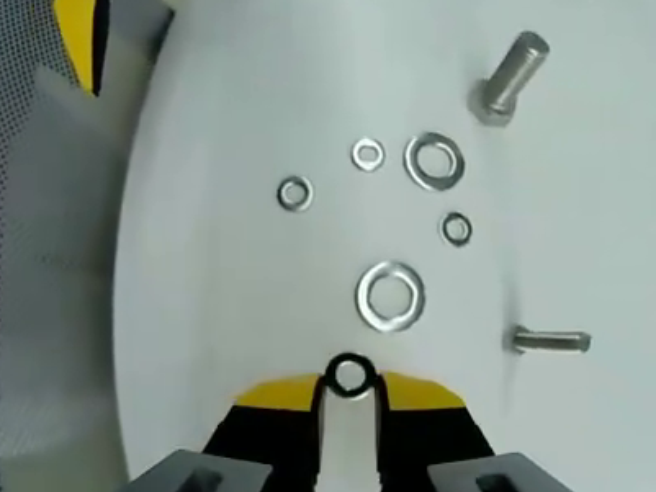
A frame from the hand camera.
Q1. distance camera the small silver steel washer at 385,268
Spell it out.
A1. Eighteen centimetres.

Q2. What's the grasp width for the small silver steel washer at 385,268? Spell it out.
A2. Three centimetres.

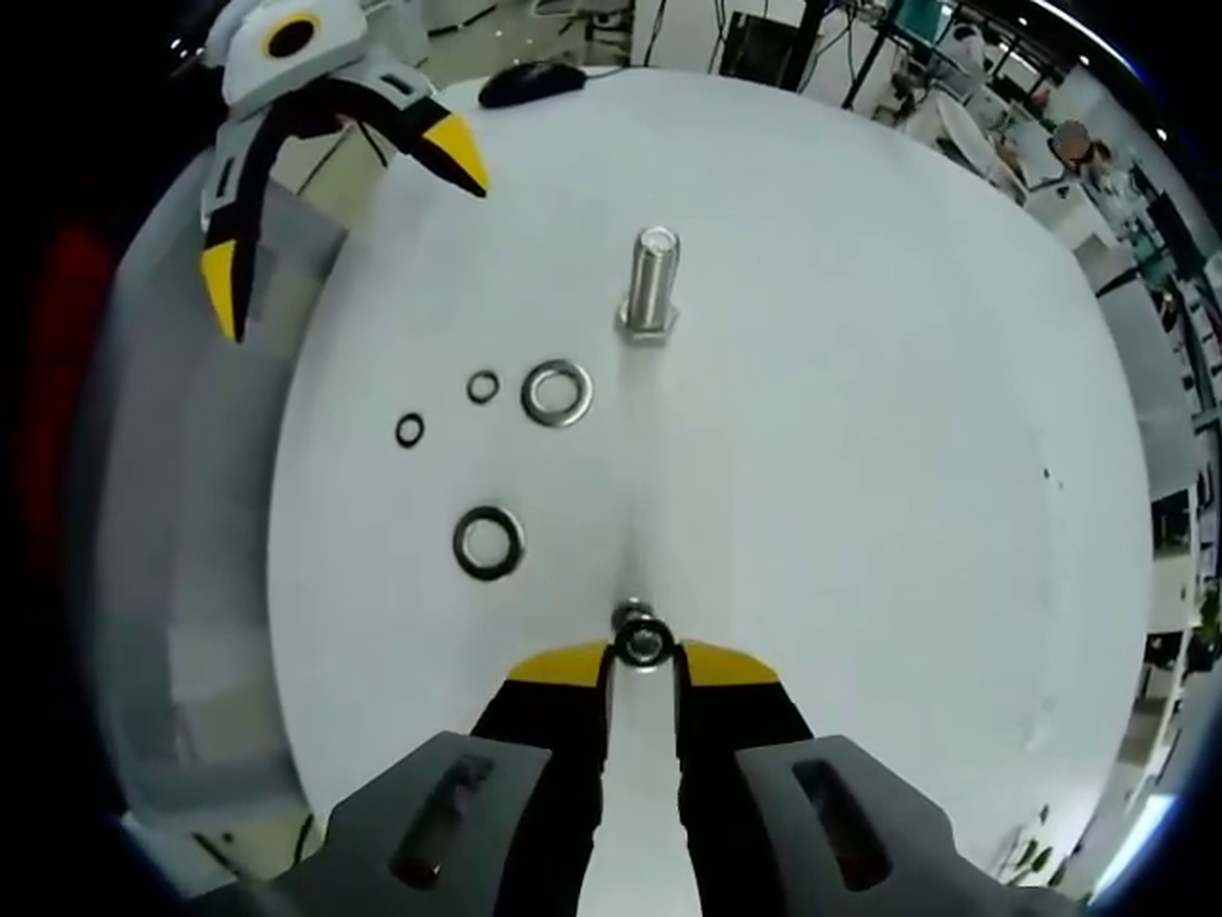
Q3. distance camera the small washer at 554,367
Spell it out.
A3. Twenty centimetres.

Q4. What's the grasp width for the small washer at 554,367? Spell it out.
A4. Four centimetres.

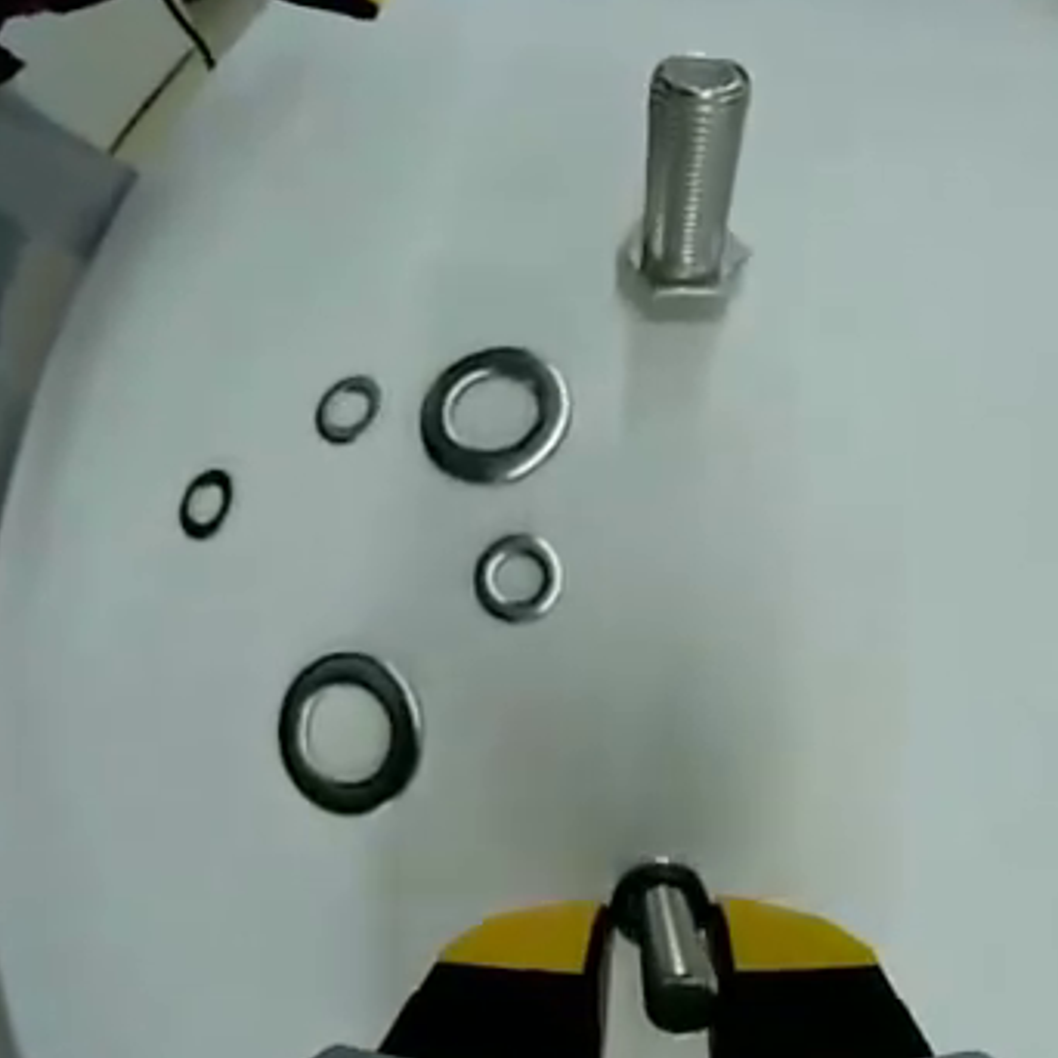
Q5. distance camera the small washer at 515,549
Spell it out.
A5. Fourteen centimetres.

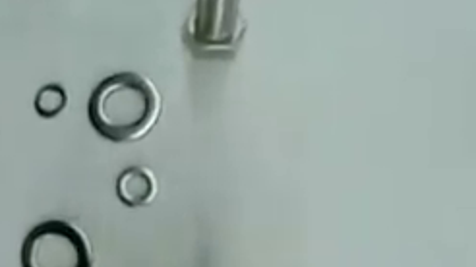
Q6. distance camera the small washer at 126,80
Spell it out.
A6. Twenty centimetres.

